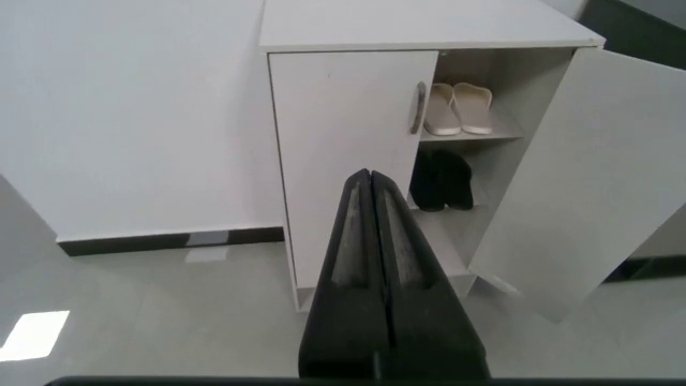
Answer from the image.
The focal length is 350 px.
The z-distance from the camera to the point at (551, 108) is 23.3 inches.
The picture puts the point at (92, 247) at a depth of 41.1 inches.
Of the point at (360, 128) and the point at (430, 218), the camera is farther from the point at (430, 218).
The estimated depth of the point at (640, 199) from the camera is 22.5 inches.
